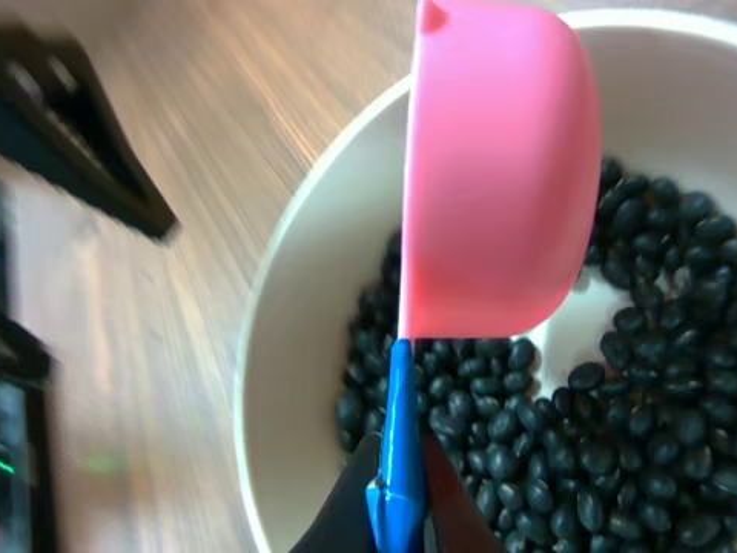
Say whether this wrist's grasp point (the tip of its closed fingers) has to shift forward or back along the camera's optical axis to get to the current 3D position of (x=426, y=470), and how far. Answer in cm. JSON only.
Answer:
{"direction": "back", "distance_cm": 2.1}

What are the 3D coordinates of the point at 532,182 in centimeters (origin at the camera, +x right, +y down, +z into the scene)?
(3.0, -1.8, 9.1)

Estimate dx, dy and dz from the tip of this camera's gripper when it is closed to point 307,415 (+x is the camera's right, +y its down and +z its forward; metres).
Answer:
(-0.026, 0.012, 0.074)

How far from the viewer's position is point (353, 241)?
0.19m

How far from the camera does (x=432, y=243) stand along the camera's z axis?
9.4cm

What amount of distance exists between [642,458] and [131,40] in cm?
72.7

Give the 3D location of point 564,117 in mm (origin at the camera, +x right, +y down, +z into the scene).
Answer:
(37, -30, 90)

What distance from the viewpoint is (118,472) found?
0.39 m

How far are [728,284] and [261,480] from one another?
0.462 feet

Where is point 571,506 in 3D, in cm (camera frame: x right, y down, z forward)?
(5.6, 6.3, 13.3)

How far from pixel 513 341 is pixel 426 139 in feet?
0.32

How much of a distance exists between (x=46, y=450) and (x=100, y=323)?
11.9cm

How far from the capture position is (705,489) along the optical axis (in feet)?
0.40

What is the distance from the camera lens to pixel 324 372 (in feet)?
0.59

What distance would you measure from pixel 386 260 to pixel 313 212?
0.03m

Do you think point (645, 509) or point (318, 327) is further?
point (318, 327)

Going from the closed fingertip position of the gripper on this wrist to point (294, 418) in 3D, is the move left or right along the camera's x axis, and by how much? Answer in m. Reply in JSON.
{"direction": "left", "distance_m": 0.031}

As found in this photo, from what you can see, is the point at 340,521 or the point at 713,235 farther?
the point at 713,235

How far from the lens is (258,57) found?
0.43 metres

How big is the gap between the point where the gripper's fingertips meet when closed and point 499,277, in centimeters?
4.0

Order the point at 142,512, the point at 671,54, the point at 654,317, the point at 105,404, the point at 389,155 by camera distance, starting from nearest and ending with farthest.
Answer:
the point at 671,54, the point at 654,317, the point at 389,155, the point at 142,512, the point at 105,404

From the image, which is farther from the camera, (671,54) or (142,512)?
(142,512)

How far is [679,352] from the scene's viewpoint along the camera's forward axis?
0.434ft

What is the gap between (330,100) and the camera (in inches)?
13.64

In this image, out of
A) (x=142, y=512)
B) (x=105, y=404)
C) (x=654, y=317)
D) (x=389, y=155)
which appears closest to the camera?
(x=654, y=317)

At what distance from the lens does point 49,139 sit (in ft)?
0.51

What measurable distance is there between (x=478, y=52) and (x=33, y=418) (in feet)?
1.74
